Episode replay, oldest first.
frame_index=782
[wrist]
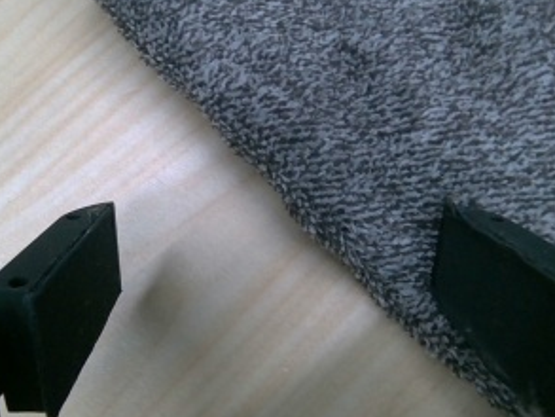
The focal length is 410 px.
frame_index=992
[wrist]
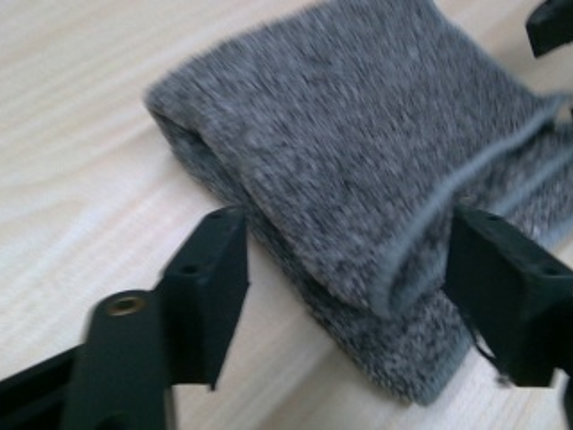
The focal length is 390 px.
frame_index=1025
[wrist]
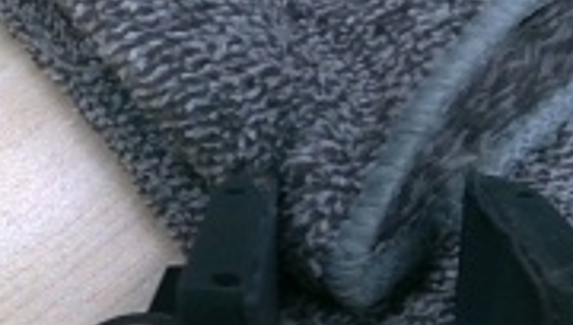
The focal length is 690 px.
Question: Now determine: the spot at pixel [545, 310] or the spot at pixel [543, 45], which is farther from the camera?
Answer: The spot at pixel [543, 45]

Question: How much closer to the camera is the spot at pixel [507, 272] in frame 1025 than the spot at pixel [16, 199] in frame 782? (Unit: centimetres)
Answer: 4.0 cm

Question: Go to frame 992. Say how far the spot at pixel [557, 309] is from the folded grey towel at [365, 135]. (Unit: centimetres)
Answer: 9.8 cm

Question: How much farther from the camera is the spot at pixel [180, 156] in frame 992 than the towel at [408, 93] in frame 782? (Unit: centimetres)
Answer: 6.3 cm

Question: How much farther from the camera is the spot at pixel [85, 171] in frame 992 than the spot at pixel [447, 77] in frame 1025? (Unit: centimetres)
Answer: 5.3 cm

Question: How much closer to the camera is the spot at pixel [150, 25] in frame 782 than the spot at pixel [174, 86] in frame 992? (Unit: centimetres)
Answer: 5.1 cm

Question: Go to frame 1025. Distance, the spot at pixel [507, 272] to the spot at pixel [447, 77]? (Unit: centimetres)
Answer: 4.0 cm

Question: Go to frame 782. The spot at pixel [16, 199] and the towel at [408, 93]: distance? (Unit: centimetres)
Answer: 11.3 cm

